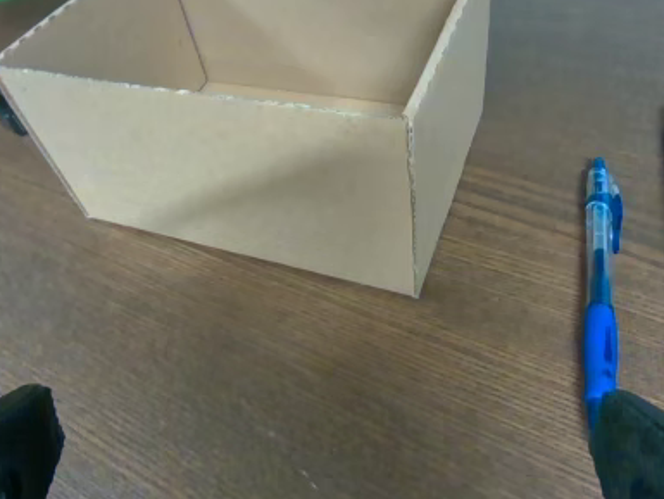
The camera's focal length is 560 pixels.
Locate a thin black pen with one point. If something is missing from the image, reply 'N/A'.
N/A
Point to the container. If something is missing from the image, reply 'N/A'.
(273, 142)
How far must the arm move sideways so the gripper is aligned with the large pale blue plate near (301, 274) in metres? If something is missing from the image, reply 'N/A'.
N/A
